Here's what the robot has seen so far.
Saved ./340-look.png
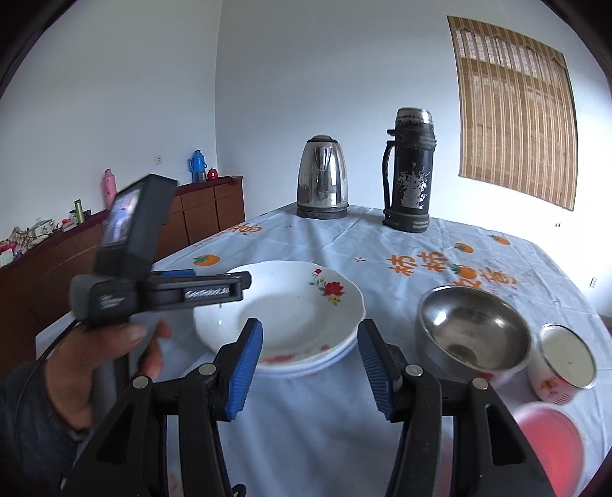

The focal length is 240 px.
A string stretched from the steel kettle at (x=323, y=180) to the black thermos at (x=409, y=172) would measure 24.5 cm.
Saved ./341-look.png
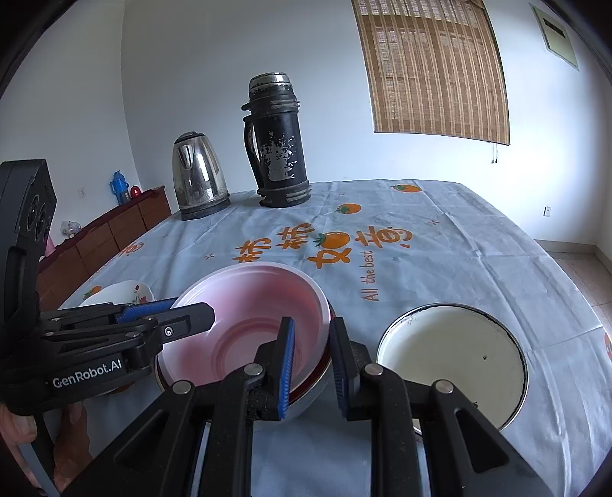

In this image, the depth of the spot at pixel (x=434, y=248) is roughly 30.6 cm.
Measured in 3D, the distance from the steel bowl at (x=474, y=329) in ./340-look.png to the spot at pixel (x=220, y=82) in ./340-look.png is 314.1 cm.
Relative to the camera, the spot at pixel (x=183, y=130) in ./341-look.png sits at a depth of 172.7 cm.
